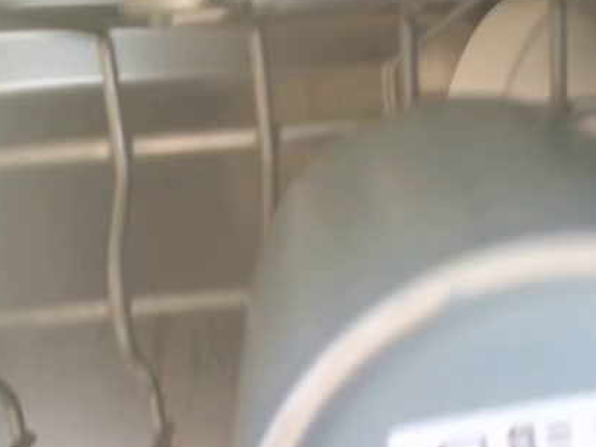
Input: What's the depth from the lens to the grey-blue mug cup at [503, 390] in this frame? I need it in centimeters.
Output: about 9.3 centimeters
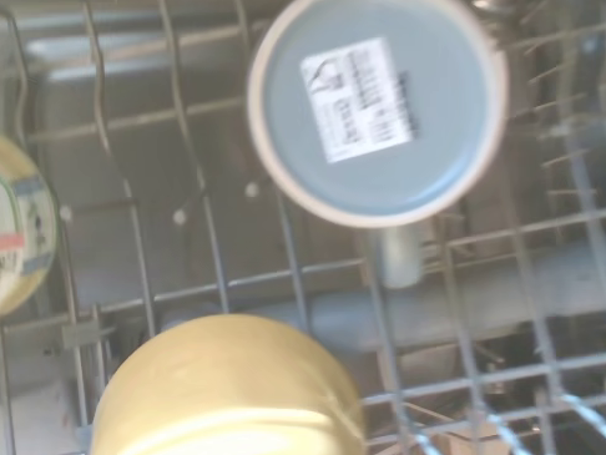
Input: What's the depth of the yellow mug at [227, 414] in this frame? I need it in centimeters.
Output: about 23.7 centimeters
